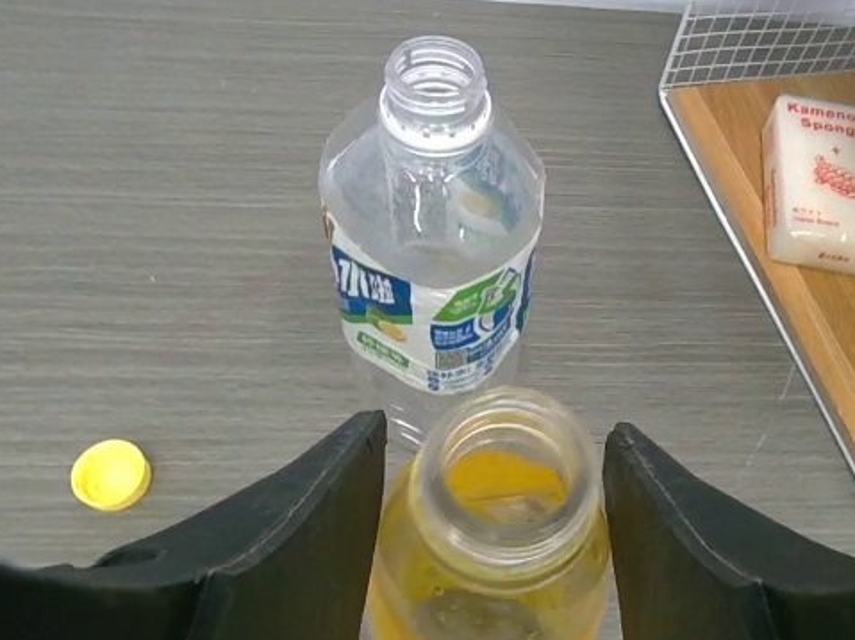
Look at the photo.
If the yellow cap seen at [111, 476] drifted to the right in the image and the yellow-orange bottle seen at [491, 557] didn't move, would the two get closer horizontally?
Yes
Should I tell a person facing the camera to turn to their right from the yellow-orange bottle seen at [491, 557] to find the yellow cap seen at [111, 476]?
Yes
